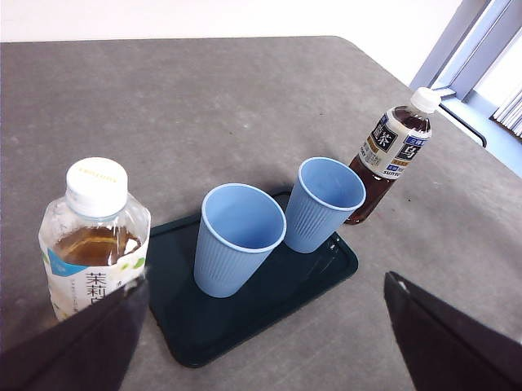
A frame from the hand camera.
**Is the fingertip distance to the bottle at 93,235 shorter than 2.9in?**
no

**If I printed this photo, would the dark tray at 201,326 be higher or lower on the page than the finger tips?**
lower

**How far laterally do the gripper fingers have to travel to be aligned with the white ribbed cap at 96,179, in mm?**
left by 91mm

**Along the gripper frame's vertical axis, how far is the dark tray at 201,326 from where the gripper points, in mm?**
down by 185mm

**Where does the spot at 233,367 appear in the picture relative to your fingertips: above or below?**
below

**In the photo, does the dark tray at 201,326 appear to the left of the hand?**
yes

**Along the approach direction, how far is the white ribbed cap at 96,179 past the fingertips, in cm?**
8.3cm

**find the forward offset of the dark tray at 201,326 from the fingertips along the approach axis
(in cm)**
20.2cm

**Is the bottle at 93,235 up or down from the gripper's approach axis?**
down

